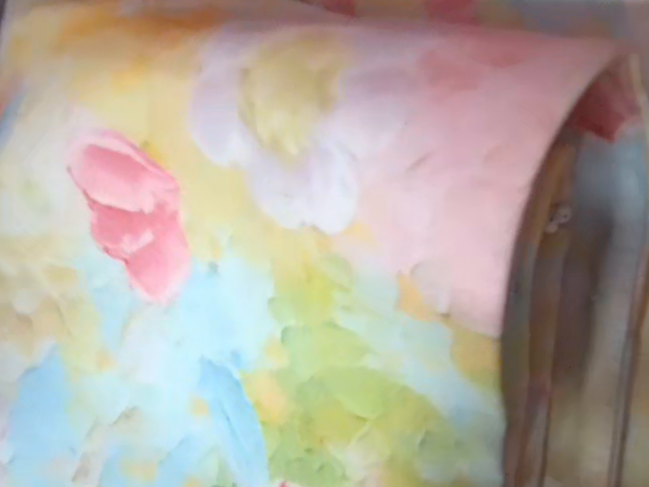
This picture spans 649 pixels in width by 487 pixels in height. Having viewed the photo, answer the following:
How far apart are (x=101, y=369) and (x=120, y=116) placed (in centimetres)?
5.5

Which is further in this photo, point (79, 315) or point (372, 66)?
point (79, 315)

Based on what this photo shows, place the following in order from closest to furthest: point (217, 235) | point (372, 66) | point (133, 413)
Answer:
point (372, 66)
point (217, 235)
point (133, 413)

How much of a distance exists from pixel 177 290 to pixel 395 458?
5.8cm

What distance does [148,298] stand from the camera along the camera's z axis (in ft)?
0.51

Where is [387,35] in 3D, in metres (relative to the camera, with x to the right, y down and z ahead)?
(0.013, -0.035, 0.124)

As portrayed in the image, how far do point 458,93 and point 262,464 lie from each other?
0.09m

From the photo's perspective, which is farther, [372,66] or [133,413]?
[133,413]

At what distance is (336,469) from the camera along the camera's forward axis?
0.13 metres

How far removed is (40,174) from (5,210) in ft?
0.05

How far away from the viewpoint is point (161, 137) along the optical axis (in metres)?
0.14

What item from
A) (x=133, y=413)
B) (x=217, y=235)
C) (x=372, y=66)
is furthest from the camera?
(x=133, y=413)

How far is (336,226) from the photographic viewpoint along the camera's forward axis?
118 millimetres

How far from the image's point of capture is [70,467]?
16.8 centimetres

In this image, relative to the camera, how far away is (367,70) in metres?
0.12

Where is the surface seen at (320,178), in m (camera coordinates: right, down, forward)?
(0.000, -0.010, 0.118)

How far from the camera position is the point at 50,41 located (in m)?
0.17

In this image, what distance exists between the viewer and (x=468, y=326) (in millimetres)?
105

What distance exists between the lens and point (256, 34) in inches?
5.26

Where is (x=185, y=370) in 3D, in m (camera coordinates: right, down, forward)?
(-0.029, 0.027, 0.153)

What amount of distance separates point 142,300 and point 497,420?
3.32 inches

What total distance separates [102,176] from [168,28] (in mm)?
32
